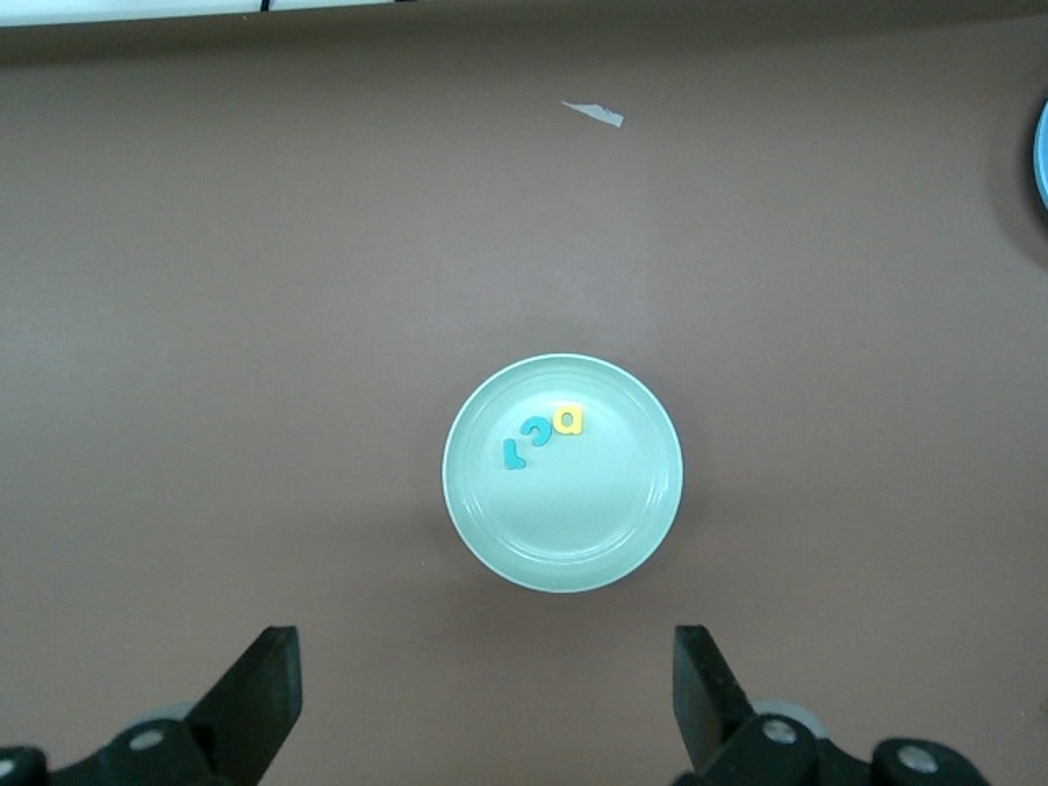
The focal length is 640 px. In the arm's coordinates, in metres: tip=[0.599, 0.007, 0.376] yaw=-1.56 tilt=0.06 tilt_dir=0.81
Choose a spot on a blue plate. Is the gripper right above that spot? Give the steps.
Blue plate: at (562, 451)
Going straight down, the gripper lands at: (536, 451)
Gap right in the image ≈ 0.022 m
Gap up in the image ≈ 0.000 m
Image right, in the arm's axes = (cos(yaw), sin(yaw)) = (cos(-1.56), sin(-1.56)) = (0.011, -1.000)
Image up, in the arm's axes = (-sin(yaw), cos(yaw)) = (1.000, 0.011)
Move = gap right · image right + gap up · image up = 0.022 · (0.011, -1.000) + 0.000 · (1.000, 0.011) = (0.000, -0.022) m
Target = tip + move = (0.599, 0.007) + (0.000, -0.022) = (0.599, -0.015) m
Distance to move = √(0.000² + (-0.022)²) = 0.022 m
Lined up (within 0.02 m)? 0.022 ≥ 0.02, so no
